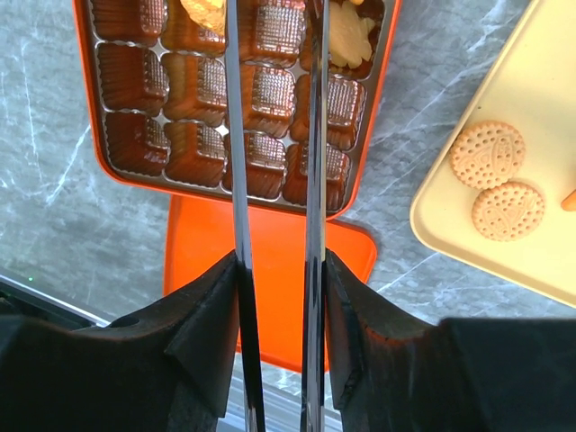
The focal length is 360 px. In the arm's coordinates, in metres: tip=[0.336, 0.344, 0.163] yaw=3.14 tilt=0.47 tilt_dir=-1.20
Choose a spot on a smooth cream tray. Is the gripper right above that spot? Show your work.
Smooth cream tray: pixel (540, 108)
Where the gripper would land: (322, 159)
Gap right in the image ≈ 0.145 m
Gap up in the image ≈ 0.044 m
Image right, in the arm's axes = (cos(yaw), sin(yaw)) = (cos(3.14), sin(3.14)) = (-1.000, 0.002)
Image up, in the arm's axes = (-sin(yaw), cos(yaw)) = (-0.002, -1.000)
Move = gap right × image right + gap up × image up = 0.145 × (-1.000, 0.002) + 0.044 × (-0.002, -1.000) = (-0.145, -0.044) m
Target = tip + move = (0.336, 0.344) + (-0.145, -0.044) = (0.191, 0.300) m
Distance to move = √((-0.145)² + (-0.044)²) = 0.152 m
Lined up (within 0.02 m)? 0.152 ≥ 0.02, so no
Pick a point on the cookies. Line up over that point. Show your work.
Cookies: pixel (486, 155)
Where the gripper would land: (322, 159)
Gap right in the image ≈ 0.115 m
Gap up in the image ≈ 0.013 m
Image right, in the arm's axes = (cos(yaw), sin(yaw)) = (cos(3.14), sin(3.14)) = (-1.000, 0.002)
Image up, in the arm's axes = (-sin(yaw), cos(yaw)) = (-0.002, -1.000)
Move = gap right × image right + gap up × image up = 0.115 × (-1.000, 0.002) + 0.013 × (-0.002, -1.000) = (-0.115, -0.013) m
Target = tip + move = (0.336, 0.344) + (-0.115, -0.013) = (0.221, 0.331) m
Distance to move = √((-0.115)² + (-0.013)²) = 0.116 m
Lined up before the move (within 0.02 m)? 0.116 ≥ 0.02, so no
